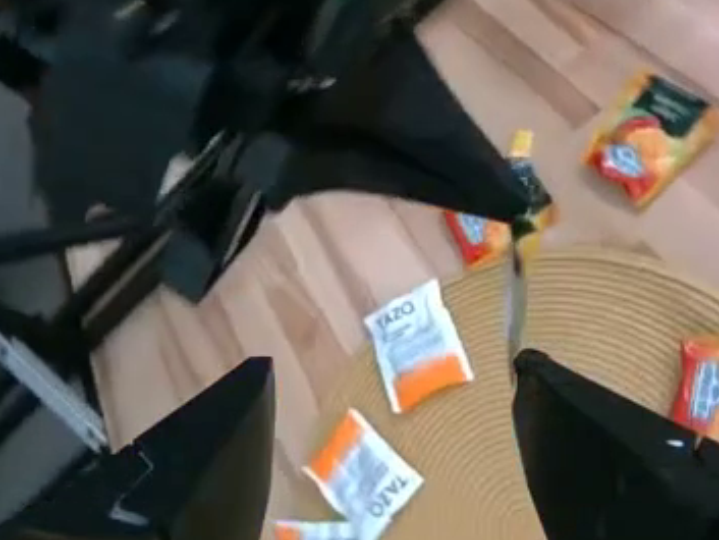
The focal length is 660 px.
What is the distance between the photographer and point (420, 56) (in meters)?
0.213

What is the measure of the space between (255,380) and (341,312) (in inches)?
17.79

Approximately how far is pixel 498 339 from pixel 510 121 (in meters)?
0.173

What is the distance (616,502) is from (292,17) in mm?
154

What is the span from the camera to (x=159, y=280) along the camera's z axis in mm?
695

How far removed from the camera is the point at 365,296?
0.537 m

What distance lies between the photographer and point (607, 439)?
77 mm

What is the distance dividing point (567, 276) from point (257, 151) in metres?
0.300

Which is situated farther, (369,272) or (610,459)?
(369,272)

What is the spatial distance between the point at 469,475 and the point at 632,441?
0.382 m

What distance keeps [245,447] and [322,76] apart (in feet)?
0.401

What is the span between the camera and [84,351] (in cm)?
71.6

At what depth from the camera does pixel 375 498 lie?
46.1 centimetres

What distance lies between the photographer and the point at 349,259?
560 mm

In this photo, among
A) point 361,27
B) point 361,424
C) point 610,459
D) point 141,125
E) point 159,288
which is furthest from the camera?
point 159,288

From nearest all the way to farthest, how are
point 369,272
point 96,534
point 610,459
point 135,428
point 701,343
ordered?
point 96,534, point 610,459, point 701,343, point 369,272, point 135,428

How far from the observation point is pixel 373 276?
54.0 centimetres

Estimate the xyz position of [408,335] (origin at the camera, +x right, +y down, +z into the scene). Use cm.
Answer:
(3.6, 4.8, 49.2)

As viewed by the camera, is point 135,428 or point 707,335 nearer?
point 707,335

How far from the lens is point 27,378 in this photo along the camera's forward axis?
64.8 cm

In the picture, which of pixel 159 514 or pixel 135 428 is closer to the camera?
pixel 159 514

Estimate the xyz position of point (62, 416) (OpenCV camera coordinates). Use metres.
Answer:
(-0.299, 0.148, 0.657)

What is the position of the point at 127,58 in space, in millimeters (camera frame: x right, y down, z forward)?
(-49, -44, 138)
